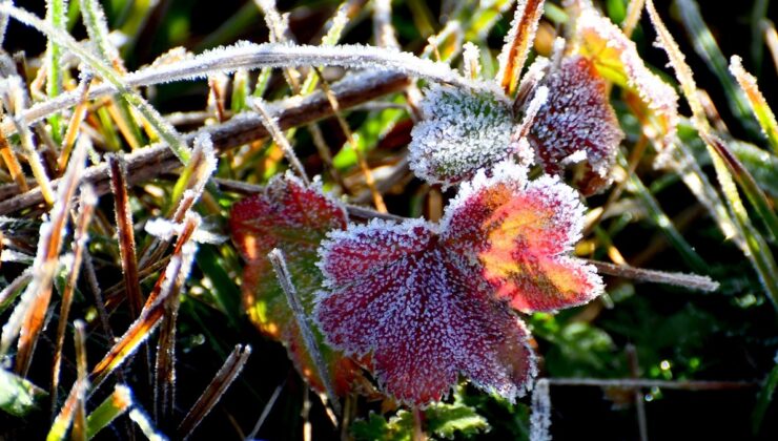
The dry grass blade at 47,261 is roughly 0.3 cm across.
The nearer to the camera, of the twig at 652,384 and the thin stick at 73,281, is the thin stick.
Taking its longest dimension, the twig at 652,384 measures about 3.9 cm.
A ruler laid along the thin stick at 73,281 would read about 3.5 cm.
